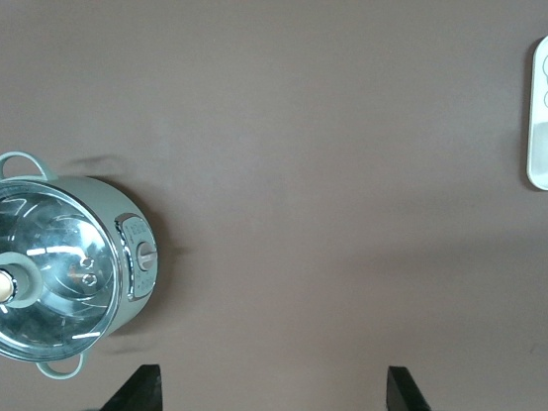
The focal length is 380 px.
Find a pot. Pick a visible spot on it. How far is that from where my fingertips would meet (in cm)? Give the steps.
Where the fingertips would meet: pixel (273, 387), depth: about 16.4 cm
Pot: pixel (69, 257), depth: about 53.1 cm
Forward = object depth - fingertip depth = 53.1 - 16.4 = 36.7 cm
Right of the fingertips: about -30.8 cm
Down from the fingertips: about -4.0 cm
Total distance = sqrt(forward^2 + right^2 + down^2) = sqrt(36.7^2 + (-30.8)^2 + (-4.0)^2) = 48.1 cm
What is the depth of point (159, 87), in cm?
57.6
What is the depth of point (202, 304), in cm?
63.0
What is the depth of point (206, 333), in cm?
63.8
